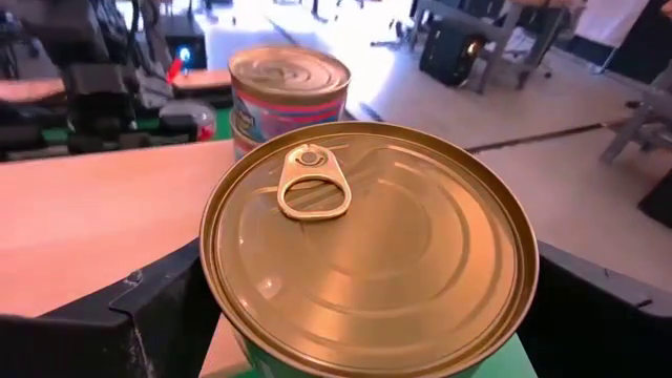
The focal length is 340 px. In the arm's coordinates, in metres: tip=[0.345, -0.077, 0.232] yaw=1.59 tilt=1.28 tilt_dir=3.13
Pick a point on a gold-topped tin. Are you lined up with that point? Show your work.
Gold-topped tin: at (366, 247)
Spot straight below the gripper: (368, 247)
Offset right in the picture ~ -0.005 m
Offset up in the picture ~ -0.016 m
Picture right, in the arm's axes = (cos(yaw), sin(yaw)) = (cos(1.59), sin(1.59)) = (-0.019, 1.000)
Picture up, in the arm's axes = (-sin(yaw), cos(yaw)) = (-1.000, -0.019)
Move = offset right * picture right + offset up * picture up = -0.005 * (-0.019, 1.000) + (-0.016) * (-1.000, -0.019) = (0.016, -0.005) m
New position = tip + move = (0.345, -0.077) + (0.016, -0.005) = (0.361, -0.082) m
Distance to move = sqrt(0.016**2 + (-0.005)**2) = 0.017 m
Lined up (within 0.02 m)? 0.017 < 0.02, so yes
